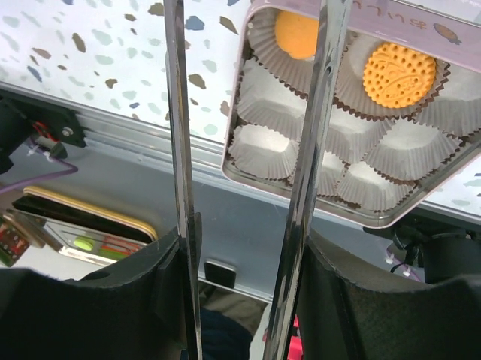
- Is the orange cookie at (400, 74) less than 32 cm from where the fingers end? Format: JSON
- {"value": true}
